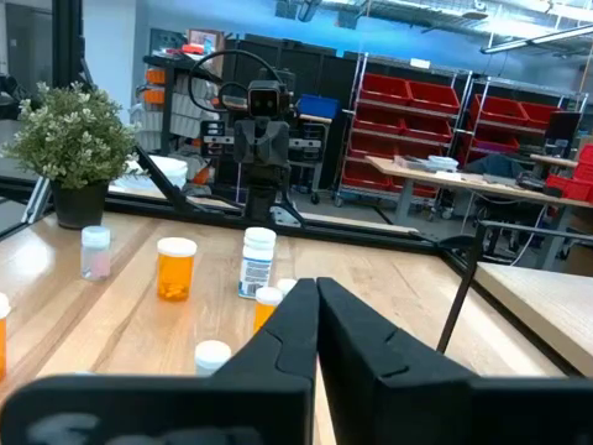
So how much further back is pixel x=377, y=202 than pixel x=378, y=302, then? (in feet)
approx. 14.0 feet

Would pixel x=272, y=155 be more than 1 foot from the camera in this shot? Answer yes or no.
yes

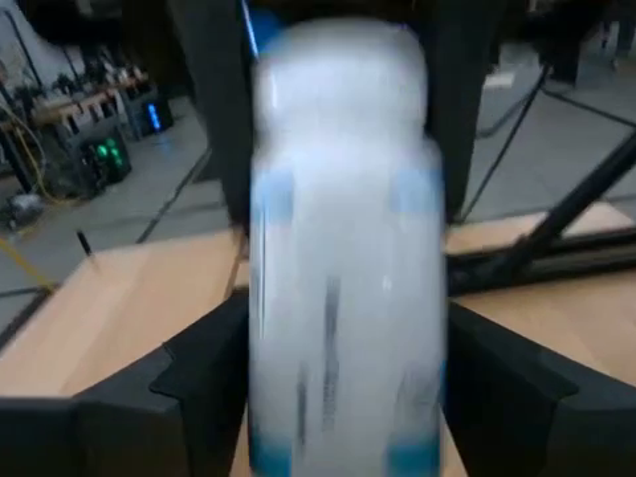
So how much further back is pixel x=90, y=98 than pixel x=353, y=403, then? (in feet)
approx. 13.9 feet

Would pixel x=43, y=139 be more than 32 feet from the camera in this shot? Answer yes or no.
no

